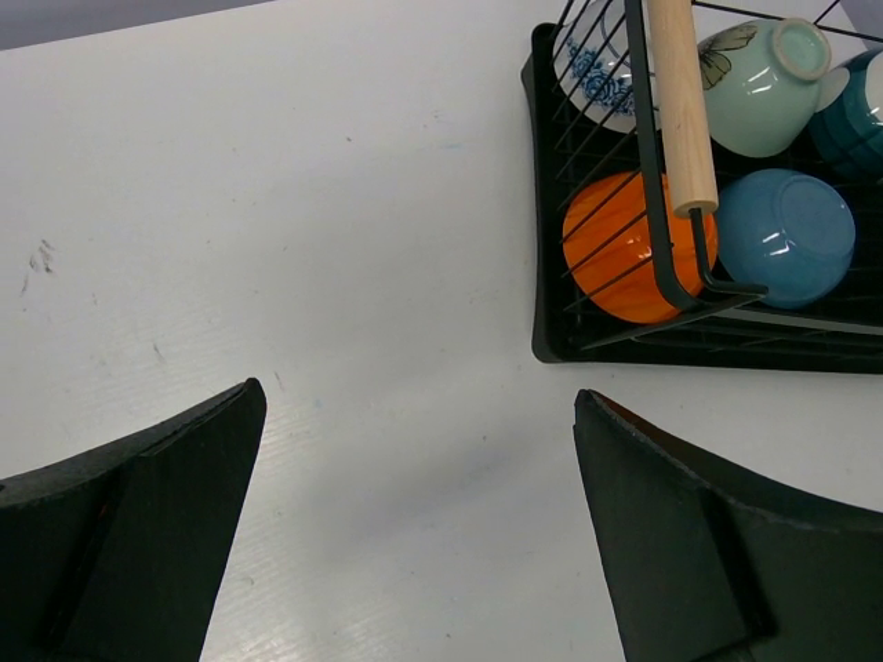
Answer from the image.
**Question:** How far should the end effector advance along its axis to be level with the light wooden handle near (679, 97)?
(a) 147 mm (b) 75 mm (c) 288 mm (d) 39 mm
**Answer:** a

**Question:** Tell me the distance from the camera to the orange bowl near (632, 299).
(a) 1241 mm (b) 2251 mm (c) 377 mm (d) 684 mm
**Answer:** c

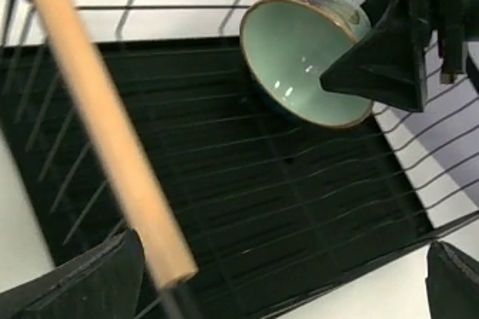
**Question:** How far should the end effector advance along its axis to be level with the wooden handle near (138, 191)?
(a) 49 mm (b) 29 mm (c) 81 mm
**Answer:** c

